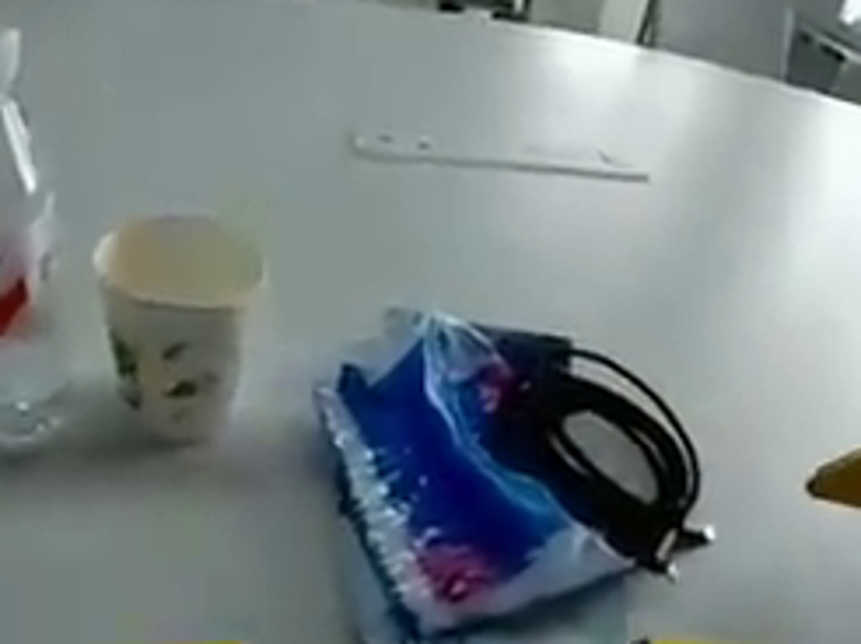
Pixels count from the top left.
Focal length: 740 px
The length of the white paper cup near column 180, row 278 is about 9.5 centimeters.
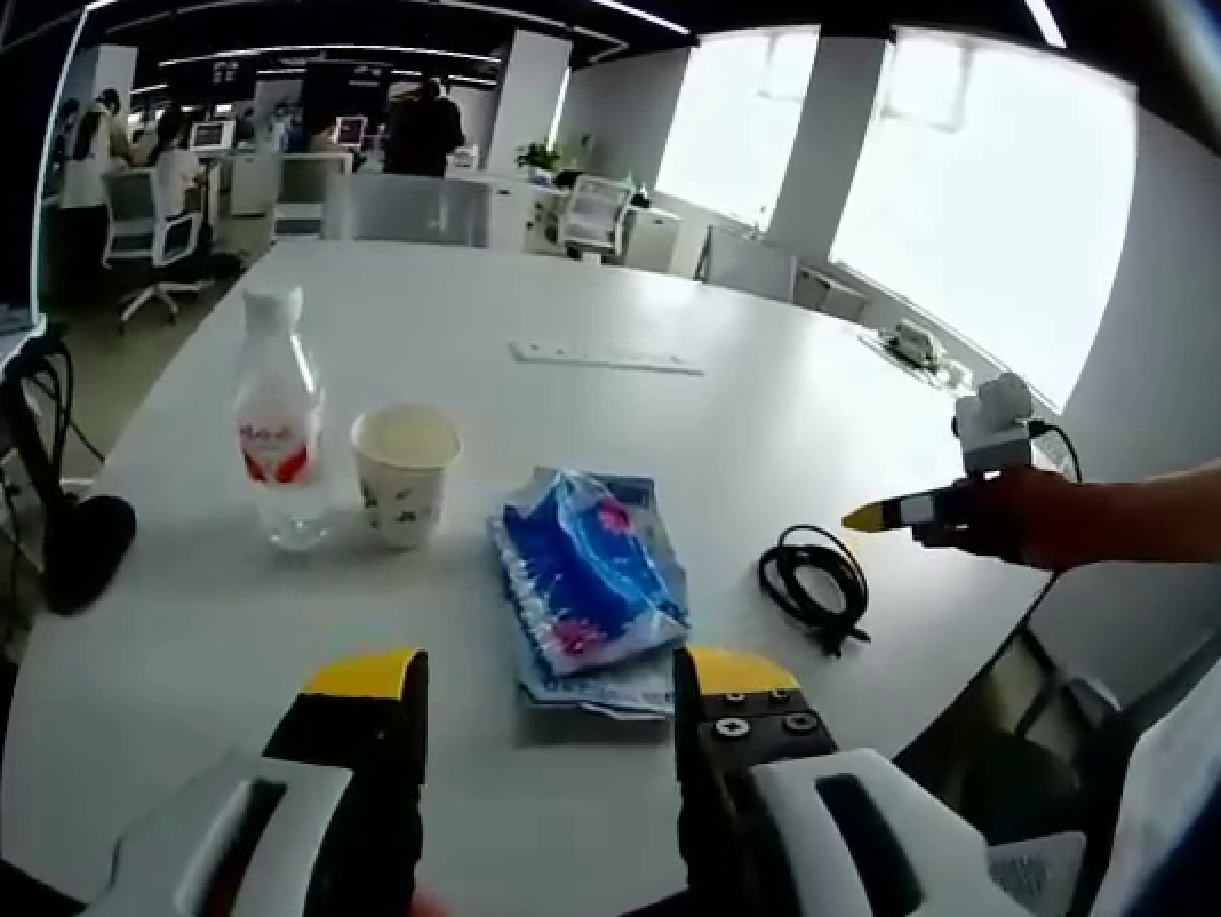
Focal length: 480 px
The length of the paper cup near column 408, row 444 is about 9.3 centimeters.
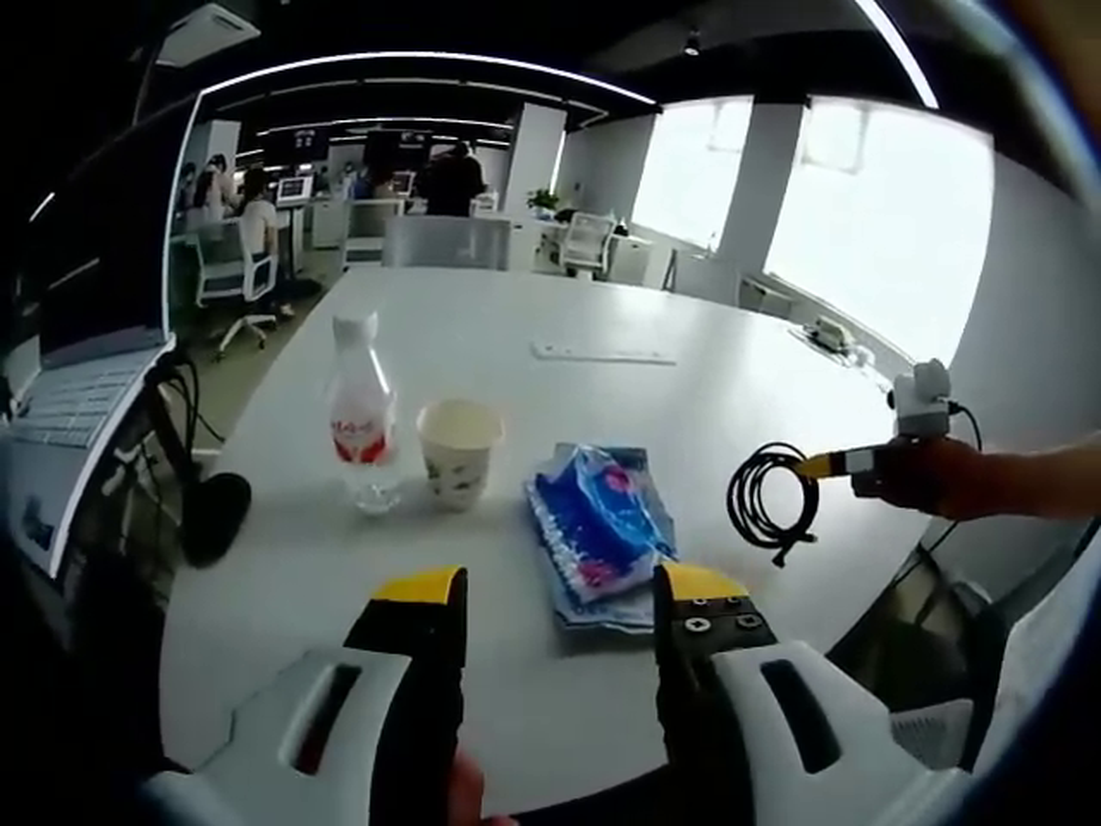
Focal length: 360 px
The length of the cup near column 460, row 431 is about 9.1 centimeters.
